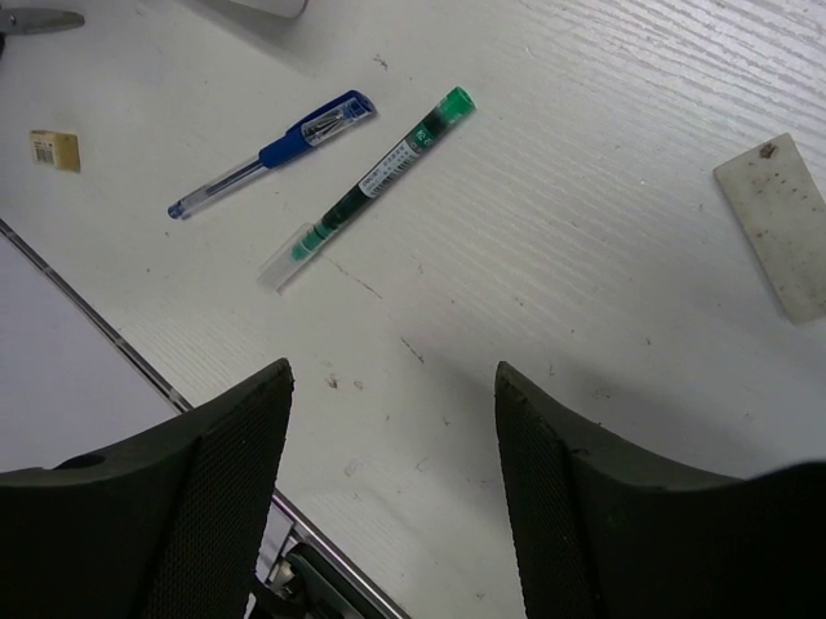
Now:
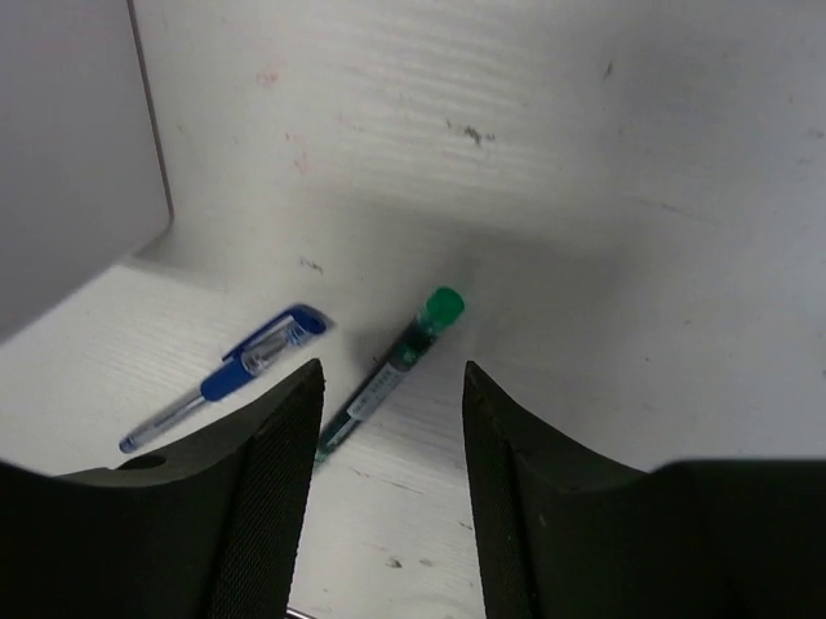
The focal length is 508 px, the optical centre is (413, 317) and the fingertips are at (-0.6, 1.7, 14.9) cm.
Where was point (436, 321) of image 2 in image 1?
[450, 108]
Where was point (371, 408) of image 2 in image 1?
[378, 183]
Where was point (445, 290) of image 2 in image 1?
[460, 90]
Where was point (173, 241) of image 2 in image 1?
[296, 31]
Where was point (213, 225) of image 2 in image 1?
[329, 20]
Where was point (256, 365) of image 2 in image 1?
[314, 136]
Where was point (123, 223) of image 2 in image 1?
out of view
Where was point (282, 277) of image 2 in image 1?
[357, 70]
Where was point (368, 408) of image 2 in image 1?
[376, 182]
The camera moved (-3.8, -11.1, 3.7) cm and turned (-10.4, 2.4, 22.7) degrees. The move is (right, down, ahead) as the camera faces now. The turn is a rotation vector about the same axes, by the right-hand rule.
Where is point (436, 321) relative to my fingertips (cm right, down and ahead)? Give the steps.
Match in image 1: (450, 108)
Lens distortion: small
Without the rotation = (450, 108) rotated by (10.4, -2.4, -22.7) degrees = (321, -1)
Disparity in y = -1 - 321 = -322 px
Pixels from centre = -1 - 317 = -318 px
Depth = (focal length * move down - pixels from centre * move ahead) / disparity = (508 * (-11.1) - (-318) * 3.7) / (-322) = (-5638.8 - (-1176.6)) / (-322) = -4462.2 / (-322) = 13.9 cm
Right of the camera = (x - centre x) * depth / focal length = (436 - 413) * 13.9 / 508 = 0.6 cm
Down from the camera = (y - centre y) * depth / focal length = (321 - 317) * 13.9 / 508 = 0.1 cm
Offset = (right, down, depth) - fingertips = (0.6, 0.1, 13.9) - (-0.6, 1.7, 14.9) = (1.2, -1.6, -1.0) cm
Would closing now pinch that exact spot? maybe
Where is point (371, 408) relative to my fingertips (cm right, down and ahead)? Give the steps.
Match in image 1: (378, 183)
Lens distortion: small
Without the rotation = (378, 183) rotated by (10.4, -2.4, -22.7) degrees = (283, 110)
Disparity in y = 110 - 408 = -298 px
Pixels from centre = 110 - 317 = -207 px
Depth = (focal length * move down - pixels from centre * move ahead) / disparity = (508 * (-11.1) - (-207) * 3.7) / (-298) = (-5638.8 - (-765.9)) / (-298) = -4872.9 / (-298) = 16.4 cm
Right of the camera = (x - centre x) * depth / focal length = (371 - 413) * 16.4 / 508 = -1.4 cm
Down from the camera = (y - centre y) * depth / focal length = (408 - 317) * 16.4 / 508 = 2.9 cm
Offset = (right, down, depth) - fingertips = (-1.4, 2.9, 16.4) - (-0.6, 1.7, 14.9) = (-0.8, 1.2, 1.5) cm
Would closing now pinch that exact spot? no
